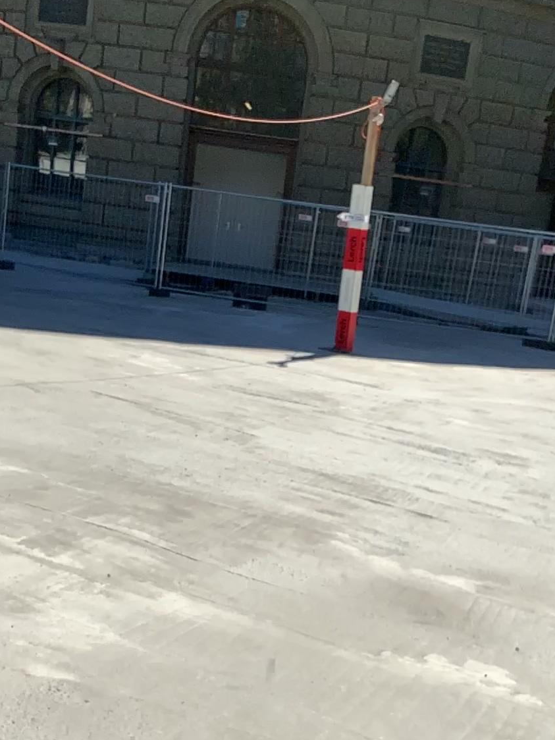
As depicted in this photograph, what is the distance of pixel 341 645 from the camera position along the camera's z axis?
10.8 feet

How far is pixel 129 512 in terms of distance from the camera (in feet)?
14.7

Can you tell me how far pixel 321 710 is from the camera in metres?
2.82

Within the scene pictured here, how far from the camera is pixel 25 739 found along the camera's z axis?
2.48m

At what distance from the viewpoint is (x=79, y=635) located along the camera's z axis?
312 cm

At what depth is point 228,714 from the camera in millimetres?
2723

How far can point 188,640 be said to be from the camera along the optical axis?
10.5 ft
